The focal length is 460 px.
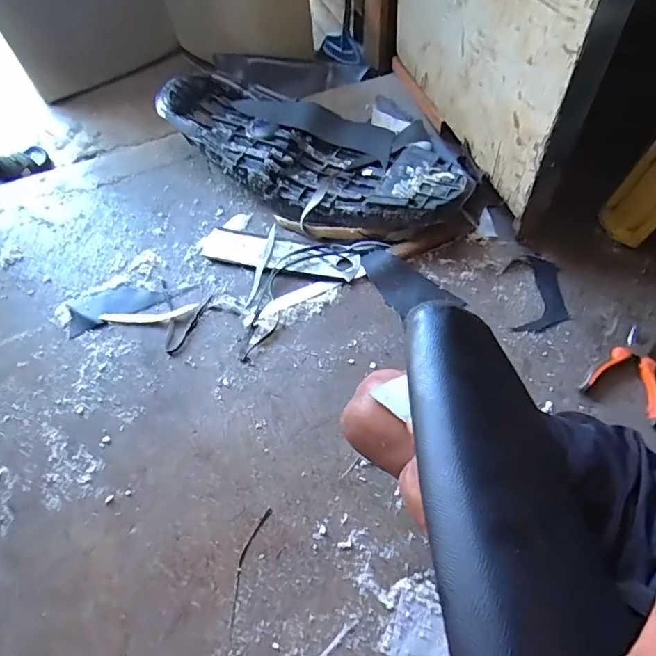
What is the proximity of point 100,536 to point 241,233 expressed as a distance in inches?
22.32

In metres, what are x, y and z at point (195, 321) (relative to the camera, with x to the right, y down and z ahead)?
(-0.237, -0.011, 0.823)

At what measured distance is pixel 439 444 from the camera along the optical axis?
1.034 ft

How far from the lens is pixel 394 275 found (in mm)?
818

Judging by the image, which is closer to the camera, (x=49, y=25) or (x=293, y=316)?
(x=293, y=316)

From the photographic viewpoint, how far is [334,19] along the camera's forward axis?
129.0cm

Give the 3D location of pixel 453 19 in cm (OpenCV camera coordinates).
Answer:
(21.5, -53.1, 79.2)

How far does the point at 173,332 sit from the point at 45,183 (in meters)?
0.521

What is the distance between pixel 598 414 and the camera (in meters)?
0.694

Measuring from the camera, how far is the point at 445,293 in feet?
2.663

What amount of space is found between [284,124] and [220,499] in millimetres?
718

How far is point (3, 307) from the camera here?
33.84 inches

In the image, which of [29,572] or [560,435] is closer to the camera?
[560,435]

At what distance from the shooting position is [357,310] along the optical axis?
814 millimetres

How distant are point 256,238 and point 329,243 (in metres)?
0.146

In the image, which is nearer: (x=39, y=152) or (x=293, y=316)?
(x=293, y=316)

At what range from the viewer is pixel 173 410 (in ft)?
2.440

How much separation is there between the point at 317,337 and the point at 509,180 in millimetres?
432

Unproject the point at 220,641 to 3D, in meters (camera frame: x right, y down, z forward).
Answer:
(-0.137, 0.401, 0.591)

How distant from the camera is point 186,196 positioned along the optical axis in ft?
3.174

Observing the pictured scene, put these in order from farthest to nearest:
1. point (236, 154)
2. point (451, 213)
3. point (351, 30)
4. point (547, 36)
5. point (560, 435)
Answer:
point (351, 30)
point (236, 154)
point (451, 213)
point (547, 36)
point (560, 435)

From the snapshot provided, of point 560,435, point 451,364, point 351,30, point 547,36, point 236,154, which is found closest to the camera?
point 451,364

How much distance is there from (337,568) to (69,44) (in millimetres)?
1479
